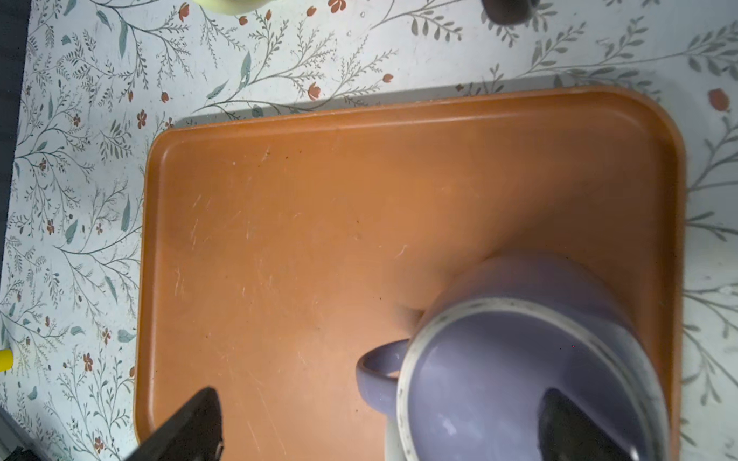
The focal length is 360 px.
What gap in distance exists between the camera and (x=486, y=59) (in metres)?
0.19

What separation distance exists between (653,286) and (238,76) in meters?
0.30

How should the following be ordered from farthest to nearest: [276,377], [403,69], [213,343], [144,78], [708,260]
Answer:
[144,78] > [213,343] > [276,377] > [403,69] > [708,260]

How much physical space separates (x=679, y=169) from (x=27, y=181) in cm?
65.8

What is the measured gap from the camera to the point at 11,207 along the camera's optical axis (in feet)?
1.64

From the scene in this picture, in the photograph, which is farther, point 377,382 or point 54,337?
point 54,337

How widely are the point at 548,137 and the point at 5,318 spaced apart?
681 millimetres

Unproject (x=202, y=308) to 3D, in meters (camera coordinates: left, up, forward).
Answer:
(0.137, -0.059, 0.308)

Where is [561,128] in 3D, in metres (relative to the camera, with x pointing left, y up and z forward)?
(-0.095, 0.048, 0.174)

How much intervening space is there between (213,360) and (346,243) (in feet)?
0.51

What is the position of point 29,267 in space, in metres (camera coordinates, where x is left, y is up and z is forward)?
(0.427, -0.042, 0.473)

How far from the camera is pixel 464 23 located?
0.652 feet

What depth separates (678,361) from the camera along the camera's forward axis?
0.485 ft

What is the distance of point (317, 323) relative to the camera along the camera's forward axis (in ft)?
0.82

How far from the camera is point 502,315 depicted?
110mm

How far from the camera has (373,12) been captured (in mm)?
227

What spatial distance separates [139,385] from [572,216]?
36.9 centimetres

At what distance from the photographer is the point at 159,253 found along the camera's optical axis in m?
0.34

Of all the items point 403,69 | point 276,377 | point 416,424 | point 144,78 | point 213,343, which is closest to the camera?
point 416,424

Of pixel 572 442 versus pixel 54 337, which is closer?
pixel 572 442

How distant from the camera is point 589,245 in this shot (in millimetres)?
171

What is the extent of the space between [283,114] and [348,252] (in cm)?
11.1
